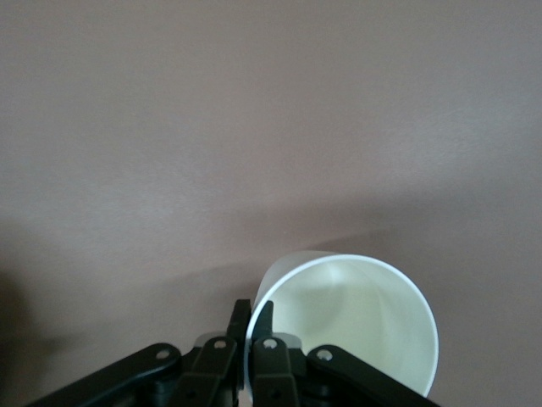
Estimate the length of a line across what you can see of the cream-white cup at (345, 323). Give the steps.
Real size ~ 7.5 cm
Endpoints: (249, 324), (434, 323)
Apparent size = sqrt((434 - 249)**2 + (324 - 323)**2) = 185 px
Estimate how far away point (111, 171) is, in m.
0.259
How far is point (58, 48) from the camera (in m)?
0.258
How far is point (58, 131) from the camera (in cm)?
25.7
